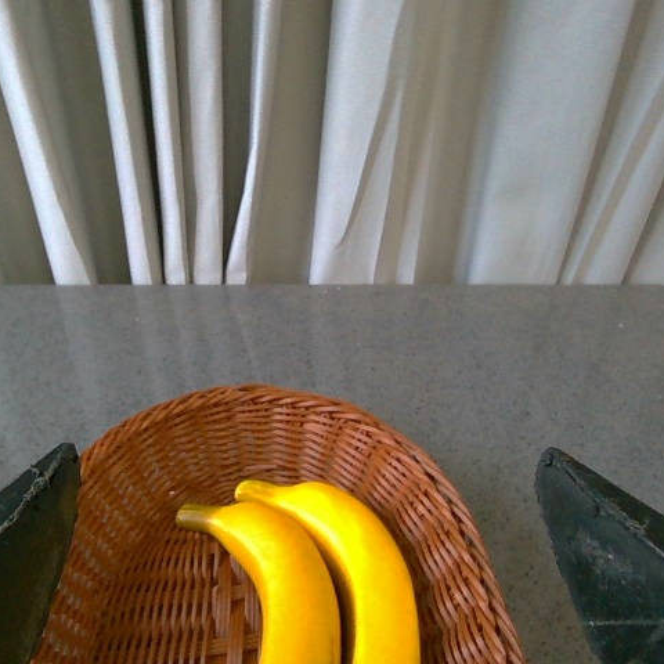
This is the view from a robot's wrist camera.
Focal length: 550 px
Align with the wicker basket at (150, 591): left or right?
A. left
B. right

A.

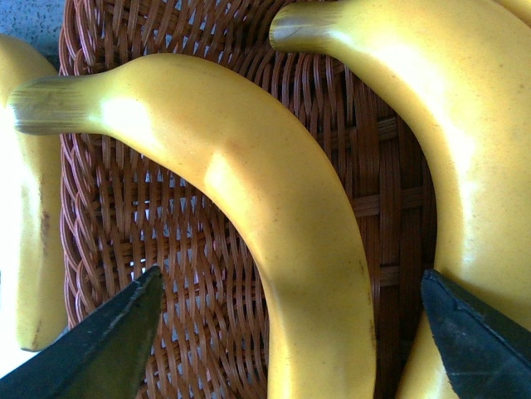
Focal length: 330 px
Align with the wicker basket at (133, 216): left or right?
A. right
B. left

B.

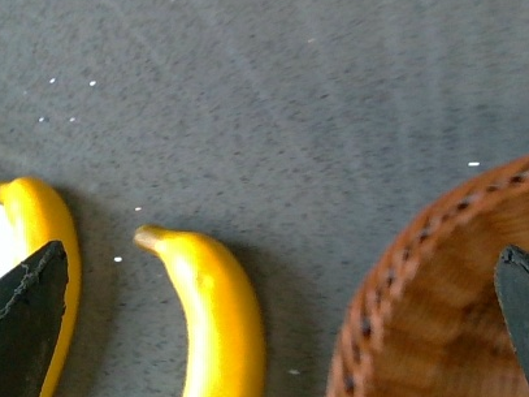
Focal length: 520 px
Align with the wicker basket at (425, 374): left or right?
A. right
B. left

A.

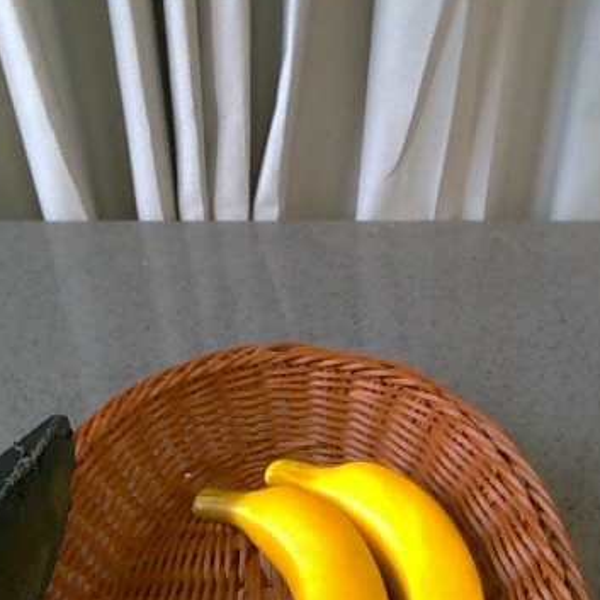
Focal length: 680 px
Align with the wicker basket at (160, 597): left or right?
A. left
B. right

A.

